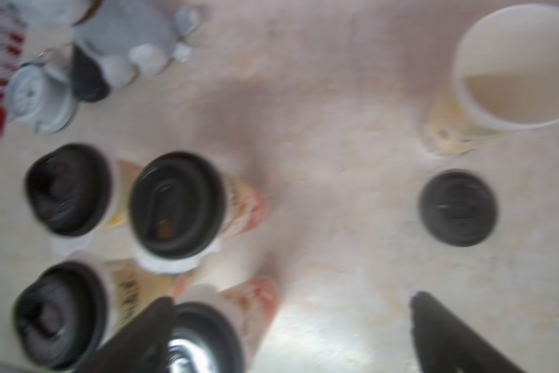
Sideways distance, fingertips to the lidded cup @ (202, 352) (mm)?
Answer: 67 mm left.
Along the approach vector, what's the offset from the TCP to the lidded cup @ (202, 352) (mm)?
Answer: 47 mm.
